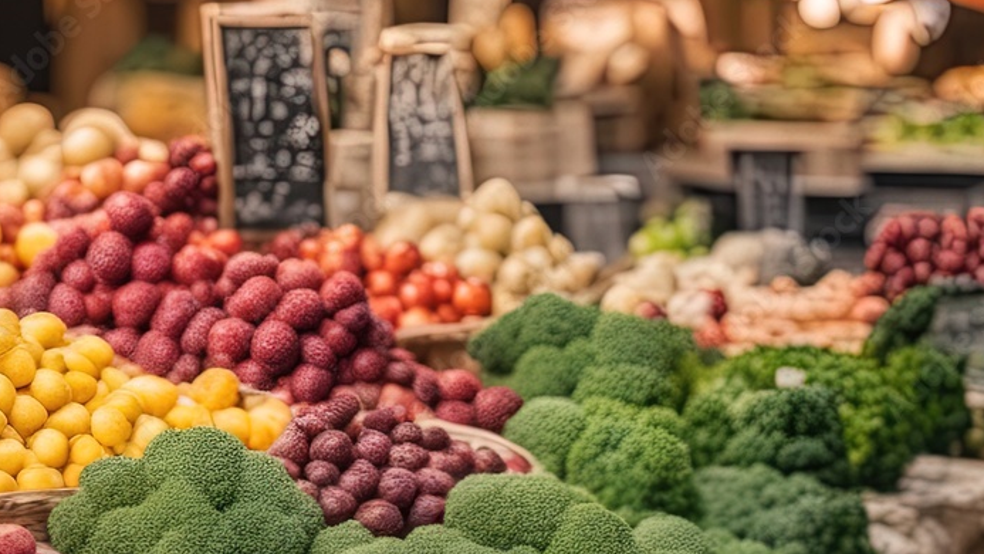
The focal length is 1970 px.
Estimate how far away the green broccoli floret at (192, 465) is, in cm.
381.1
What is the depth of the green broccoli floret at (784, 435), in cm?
513.7
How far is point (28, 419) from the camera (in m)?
4.109
